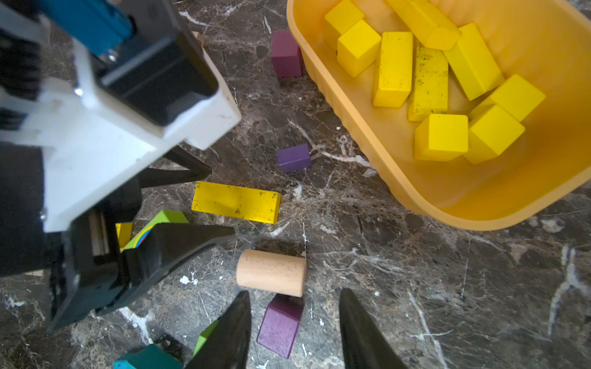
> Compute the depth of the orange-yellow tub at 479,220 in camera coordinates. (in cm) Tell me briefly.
Depth: 13.1 cm.
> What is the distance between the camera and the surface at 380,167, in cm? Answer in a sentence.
It's roughly 17.7 cm from the lens.
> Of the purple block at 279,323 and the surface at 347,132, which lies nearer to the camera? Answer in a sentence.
I'd say the purple block at 279,323.
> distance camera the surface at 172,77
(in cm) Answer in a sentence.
The surface at 172,77 sits about 6.9 cm away.
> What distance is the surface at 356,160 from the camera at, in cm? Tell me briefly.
Approximately 21.4 cm.
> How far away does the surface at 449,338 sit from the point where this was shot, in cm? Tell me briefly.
Looks like 17.5 cm.
